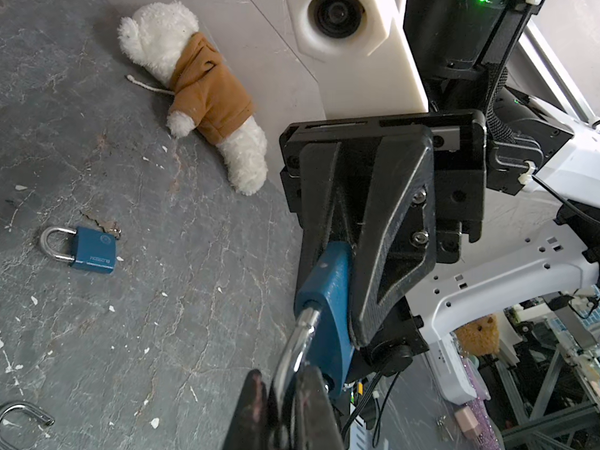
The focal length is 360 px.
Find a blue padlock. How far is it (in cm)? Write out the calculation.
Pixel: (93, 244)
Edges: (75, 267), (80, 226)
Apparent size = sqrt((80 - 75)^2 + (267 - 226)^2) = 41 px
Actual size ≈ 3.6 cm
Depth = focal length * actual size / apparent size = 360 * 3.6 / 41 = 31.6 cm
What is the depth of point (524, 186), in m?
0.279
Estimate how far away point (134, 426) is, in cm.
28.4
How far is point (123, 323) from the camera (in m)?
0.325
